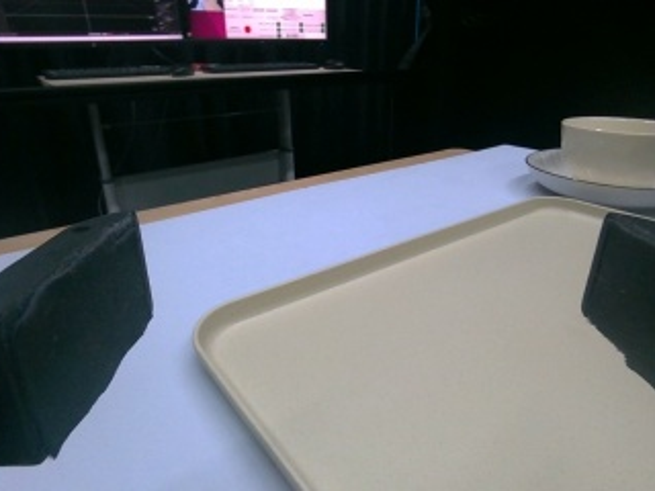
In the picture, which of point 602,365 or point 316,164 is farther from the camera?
point 316,164

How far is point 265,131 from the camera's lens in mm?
1953

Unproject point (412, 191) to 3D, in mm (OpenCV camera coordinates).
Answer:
(98, -63, 512)

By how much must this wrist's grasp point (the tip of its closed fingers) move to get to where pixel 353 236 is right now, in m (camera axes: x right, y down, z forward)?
(0.015, -0.004, 0.284)

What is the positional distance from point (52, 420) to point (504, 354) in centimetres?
21.7

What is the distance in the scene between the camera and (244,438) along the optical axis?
0.187 meters

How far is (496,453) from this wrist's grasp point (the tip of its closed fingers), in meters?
0.126

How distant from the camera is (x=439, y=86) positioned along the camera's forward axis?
1.322 meters

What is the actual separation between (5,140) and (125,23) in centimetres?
53.3

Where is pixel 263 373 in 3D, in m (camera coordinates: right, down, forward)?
(-0.032, 0.064, 0.222)

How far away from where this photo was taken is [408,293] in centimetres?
29.3

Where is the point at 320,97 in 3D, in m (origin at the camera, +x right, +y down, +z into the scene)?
(-0.031, -0.669, 2.003)

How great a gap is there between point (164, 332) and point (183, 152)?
1.659 meters

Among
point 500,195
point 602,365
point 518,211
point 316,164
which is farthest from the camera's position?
point 316,164

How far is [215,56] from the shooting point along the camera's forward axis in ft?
5.498

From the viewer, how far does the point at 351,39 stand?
1953 mm

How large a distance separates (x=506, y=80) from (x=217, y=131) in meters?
1.174

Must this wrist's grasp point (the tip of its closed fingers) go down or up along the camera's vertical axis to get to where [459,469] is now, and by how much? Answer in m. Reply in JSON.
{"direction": "down", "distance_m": 0.091}

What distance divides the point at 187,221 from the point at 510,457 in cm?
34.5

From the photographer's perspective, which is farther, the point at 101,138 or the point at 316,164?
the point at 316,164

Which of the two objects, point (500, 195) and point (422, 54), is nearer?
point (500, 195)

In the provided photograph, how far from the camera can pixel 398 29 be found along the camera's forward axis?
81.20 inches

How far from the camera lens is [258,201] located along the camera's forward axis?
0.481 m

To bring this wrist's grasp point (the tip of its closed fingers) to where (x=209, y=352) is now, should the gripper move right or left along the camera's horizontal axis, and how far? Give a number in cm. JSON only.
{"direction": "left", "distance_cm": 6.9}

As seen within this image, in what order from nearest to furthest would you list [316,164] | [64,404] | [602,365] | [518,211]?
[64,404]
[602,365]
[518,211]
[316,164]

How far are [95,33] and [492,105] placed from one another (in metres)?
1.247

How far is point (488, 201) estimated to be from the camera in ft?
1.553
